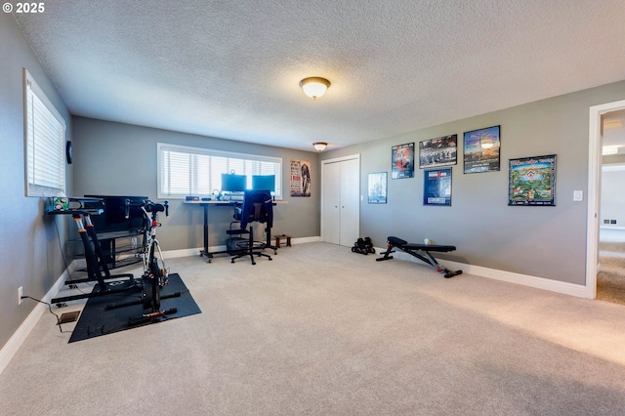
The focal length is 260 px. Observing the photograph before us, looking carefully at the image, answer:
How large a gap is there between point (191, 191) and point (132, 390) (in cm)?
427

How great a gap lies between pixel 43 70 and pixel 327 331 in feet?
12.6

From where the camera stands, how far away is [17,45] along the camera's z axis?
79.4 inches

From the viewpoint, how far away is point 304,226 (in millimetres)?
6879

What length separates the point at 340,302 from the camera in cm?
283

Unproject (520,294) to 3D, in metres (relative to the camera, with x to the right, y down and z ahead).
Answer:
(2.49, 1.04, 3.13)

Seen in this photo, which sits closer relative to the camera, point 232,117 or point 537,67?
point 537,67

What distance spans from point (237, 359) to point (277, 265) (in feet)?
8.75

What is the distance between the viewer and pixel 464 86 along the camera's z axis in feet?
9.88

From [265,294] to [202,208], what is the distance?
2.98 meters

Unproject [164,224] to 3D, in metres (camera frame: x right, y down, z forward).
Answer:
(-2.79, 0.30, 4.90)

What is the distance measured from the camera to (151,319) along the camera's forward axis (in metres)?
2.37

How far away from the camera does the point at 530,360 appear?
1800 mm

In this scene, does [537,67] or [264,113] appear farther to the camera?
[264,113]

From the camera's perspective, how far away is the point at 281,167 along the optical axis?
6473 mm

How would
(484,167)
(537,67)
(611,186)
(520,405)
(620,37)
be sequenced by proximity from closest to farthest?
(520,405)
(620,37)
(537,67)
(484,167)
(611,186)

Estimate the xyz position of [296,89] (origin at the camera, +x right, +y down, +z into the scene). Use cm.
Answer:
(-19, -143, 314)

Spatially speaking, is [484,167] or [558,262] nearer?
[558,262]

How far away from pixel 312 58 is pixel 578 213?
3563 millimetres

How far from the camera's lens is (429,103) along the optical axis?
3.53 metres

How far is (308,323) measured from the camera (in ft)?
7.65

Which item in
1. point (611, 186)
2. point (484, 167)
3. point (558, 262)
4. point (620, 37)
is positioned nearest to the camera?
point (620, 37)

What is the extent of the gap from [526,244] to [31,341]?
5.28m
